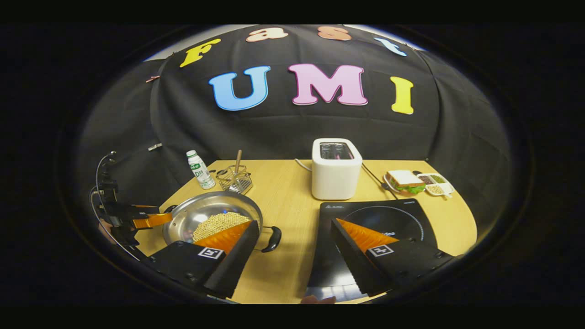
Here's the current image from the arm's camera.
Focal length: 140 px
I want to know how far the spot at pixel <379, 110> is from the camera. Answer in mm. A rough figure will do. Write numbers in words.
five hundred fifteen millimetres
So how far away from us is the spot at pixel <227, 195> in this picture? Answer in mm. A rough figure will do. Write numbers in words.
three hundred sixty millimetres
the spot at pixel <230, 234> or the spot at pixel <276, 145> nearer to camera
the spot at pixel <230, 234>
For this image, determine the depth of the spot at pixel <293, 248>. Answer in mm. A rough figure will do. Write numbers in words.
two hundred sixty-eight millimetres
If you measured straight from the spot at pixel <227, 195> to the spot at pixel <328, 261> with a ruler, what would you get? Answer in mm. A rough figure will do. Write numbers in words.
three hundred twenty millimetres
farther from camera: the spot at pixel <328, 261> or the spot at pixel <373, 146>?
the spot at pixel <373, 146>
